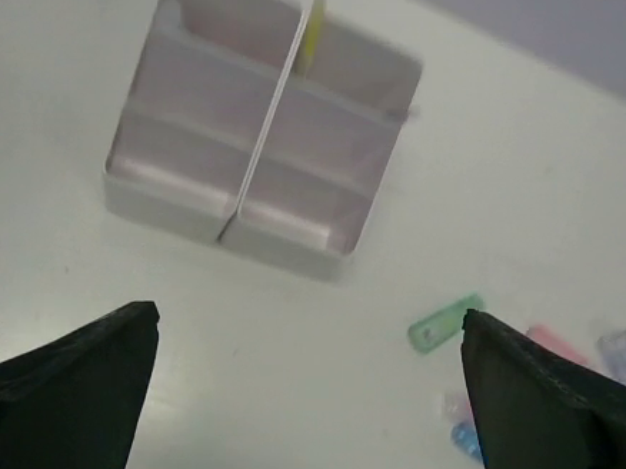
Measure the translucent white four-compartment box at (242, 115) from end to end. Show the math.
Physical size: about 19.0 cm
Edge pixels: (134, 79), (386, 163)
Size in the image = sqrt((386 - 134)^2 + (163 - 79)^2) = 266 px
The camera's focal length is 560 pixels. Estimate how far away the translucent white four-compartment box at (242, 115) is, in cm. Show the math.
Depth = focal length * physical size / size in the image = 560 * 19.0 / 266 = 40.0 cm
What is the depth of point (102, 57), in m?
0.471
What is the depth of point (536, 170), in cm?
60.9
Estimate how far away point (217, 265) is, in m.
0.458
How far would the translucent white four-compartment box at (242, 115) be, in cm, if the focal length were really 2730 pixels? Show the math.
Depth = focal length * physical size / size in the image = 2730 * 19.0 / 266 = 195.0 cm
